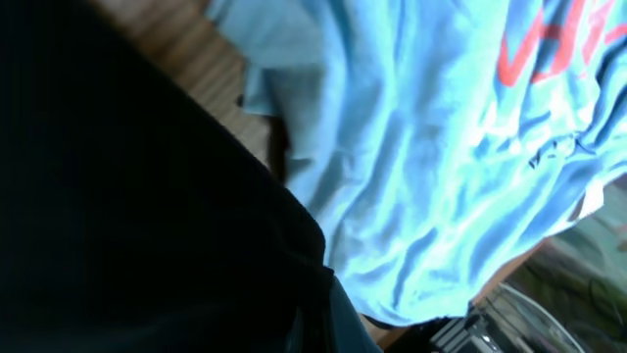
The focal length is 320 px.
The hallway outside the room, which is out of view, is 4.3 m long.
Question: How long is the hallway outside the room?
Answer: The hallway is 4.3 m long.

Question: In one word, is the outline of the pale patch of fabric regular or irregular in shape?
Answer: Irregular

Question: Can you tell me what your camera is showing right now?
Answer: A rumpled light blue garment with red lettering lies on a brown wooden-looking surface, with a large dark shape covering the lower left and some blurry clutter at the lower right.

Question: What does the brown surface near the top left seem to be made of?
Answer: It seems to be made of wood.

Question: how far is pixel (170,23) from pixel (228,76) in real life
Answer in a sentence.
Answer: It's about 2.9 centimetres.

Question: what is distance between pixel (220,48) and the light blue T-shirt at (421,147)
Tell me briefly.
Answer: Somewhere around 10.7 centimetres.

